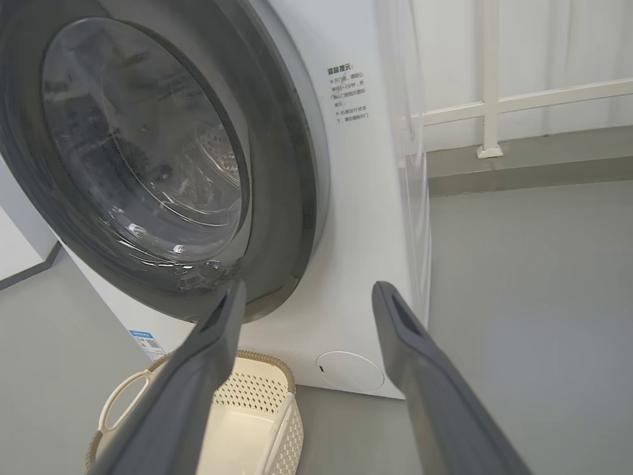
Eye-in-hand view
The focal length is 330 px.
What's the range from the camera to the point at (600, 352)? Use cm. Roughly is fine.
49 cm.
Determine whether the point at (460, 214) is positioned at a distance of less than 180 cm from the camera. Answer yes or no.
Yes.
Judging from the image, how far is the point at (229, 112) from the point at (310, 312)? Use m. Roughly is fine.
0.27 m.
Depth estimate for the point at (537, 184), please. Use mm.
893 mm.
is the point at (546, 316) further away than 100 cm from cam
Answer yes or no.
No.
